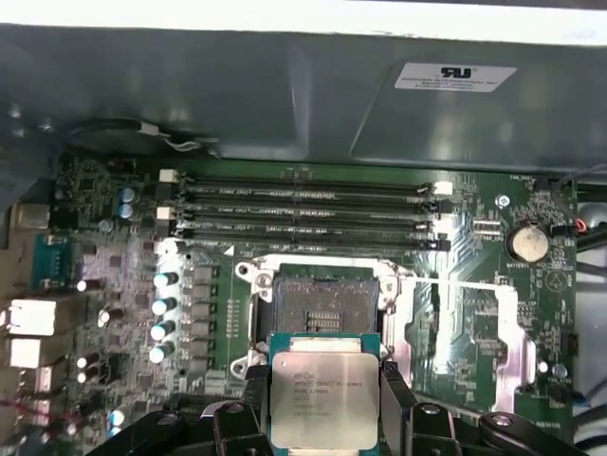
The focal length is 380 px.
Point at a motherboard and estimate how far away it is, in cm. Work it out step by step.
Location: (196, 258)
Edges: (84, 303), (574, 299)
Apparent span = sqrt((574 - 84)^2 + (303 - 299)^2) = 490 px
True span ≈ 28.2 cm
Depth = focal length * true span / apparent span = 380 * 28.2 / 490 = 21.9 cm
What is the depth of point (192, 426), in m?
0.107
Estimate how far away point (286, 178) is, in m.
0.217
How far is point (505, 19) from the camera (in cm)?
6.8
